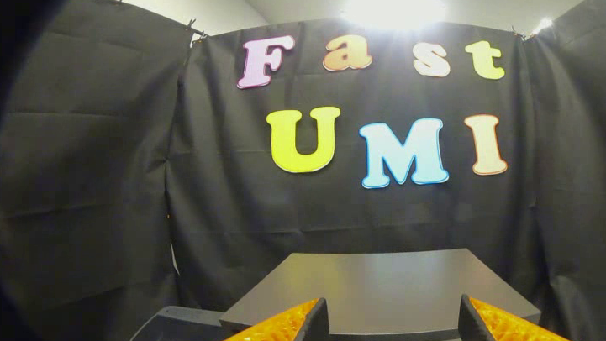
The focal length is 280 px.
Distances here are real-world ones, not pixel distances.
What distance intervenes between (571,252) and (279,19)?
189.5 centimetres

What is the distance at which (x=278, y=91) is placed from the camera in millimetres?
1178

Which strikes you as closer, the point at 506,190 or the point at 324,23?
the point at 506,190

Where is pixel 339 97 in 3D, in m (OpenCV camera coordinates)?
(0.137, -0.360, 1.137)

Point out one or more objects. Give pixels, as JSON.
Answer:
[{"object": "washing machine", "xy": [384, 292]}]

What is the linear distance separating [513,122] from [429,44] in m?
0.571

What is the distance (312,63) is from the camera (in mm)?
1170

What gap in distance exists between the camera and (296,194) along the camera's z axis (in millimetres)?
1115

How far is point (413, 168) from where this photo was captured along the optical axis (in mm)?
1035

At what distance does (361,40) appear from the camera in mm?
1141

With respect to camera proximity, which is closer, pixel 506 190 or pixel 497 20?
pixel 506 190

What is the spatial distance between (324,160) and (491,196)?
2.355ft

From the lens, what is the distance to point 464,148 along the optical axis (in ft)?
3.217

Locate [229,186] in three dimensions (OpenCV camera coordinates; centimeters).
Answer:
(-31.0, 6.6, 112.4)

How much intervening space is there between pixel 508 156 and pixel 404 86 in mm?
573

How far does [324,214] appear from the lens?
109.0 cm

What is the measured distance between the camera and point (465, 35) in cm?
102.2
